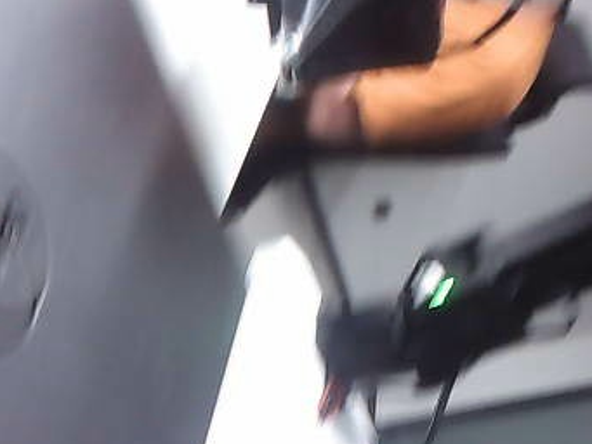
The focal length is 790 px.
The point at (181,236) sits 0.37 m from the camera.
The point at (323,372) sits 0.54 m from the camera.
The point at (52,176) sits 0.28 m from the camera.
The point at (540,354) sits 2.93 m from the camera.
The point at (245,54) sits 0.52 m from the camera.
